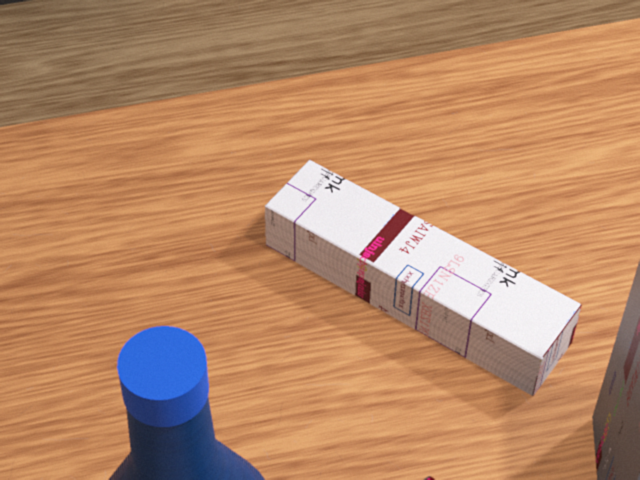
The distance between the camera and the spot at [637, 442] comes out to 26.8 inches.
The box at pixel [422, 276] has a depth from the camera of 32.6 inches.
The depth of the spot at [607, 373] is 30.3 inches.
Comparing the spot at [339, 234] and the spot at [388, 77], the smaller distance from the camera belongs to the spot at [339, 234].
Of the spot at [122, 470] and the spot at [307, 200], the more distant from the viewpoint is the spot at [307, 200].
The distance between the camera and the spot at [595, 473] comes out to 31.1 inches.
